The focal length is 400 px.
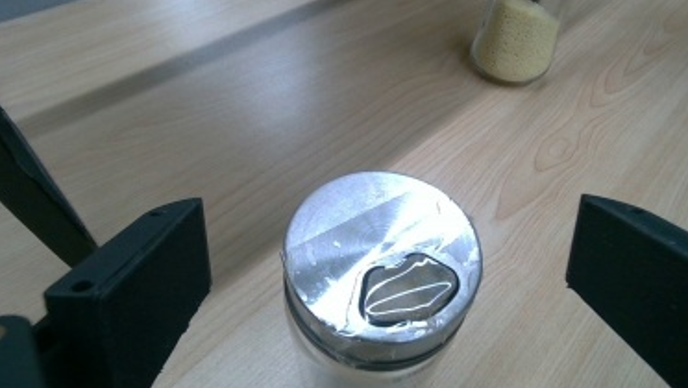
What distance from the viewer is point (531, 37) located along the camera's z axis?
1.246ft

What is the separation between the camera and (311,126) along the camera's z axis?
1.202 feet

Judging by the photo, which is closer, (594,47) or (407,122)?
(407,122)

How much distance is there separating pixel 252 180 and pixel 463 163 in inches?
6.91

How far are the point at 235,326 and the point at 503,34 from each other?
35.2cm

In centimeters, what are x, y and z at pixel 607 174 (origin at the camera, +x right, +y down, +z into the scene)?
(22.1, -1.6, 33.4)

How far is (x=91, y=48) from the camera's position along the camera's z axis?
0.446m

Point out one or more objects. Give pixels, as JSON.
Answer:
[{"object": "shiny metal lid", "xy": [380, 244]}]

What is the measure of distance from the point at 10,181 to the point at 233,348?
0.460ft

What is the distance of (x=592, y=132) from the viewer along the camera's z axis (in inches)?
14.50

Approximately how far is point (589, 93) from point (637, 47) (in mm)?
136

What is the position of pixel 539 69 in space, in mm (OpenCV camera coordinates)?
(199, -128, 407)

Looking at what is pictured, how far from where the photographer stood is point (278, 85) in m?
0.406

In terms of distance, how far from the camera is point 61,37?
1.509ft

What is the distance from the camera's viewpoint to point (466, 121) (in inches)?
14.78

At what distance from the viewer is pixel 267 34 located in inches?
18.66

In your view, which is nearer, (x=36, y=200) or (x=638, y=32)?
(x=36, y=200)
